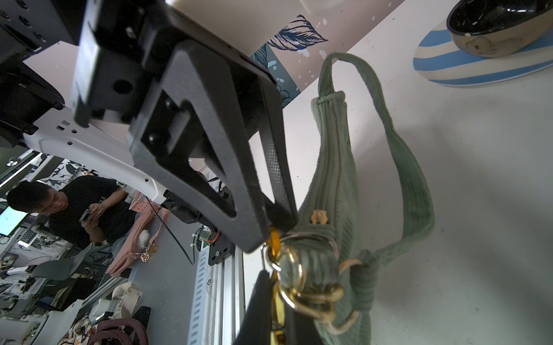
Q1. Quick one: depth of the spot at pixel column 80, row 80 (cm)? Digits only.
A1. 7.6

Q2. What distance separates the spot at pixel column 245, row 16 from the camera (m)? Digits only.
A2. 0.087

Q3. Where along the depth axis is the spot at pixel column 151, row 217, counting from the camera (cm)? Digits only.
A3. 77.0

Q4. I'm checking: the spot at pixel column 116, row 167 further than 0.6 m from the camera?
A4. no

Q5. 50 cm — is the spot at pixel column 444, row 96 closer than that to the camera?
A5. yes

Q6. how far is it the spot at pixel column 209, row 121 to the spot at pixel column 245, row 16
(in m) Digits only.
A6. 0.049

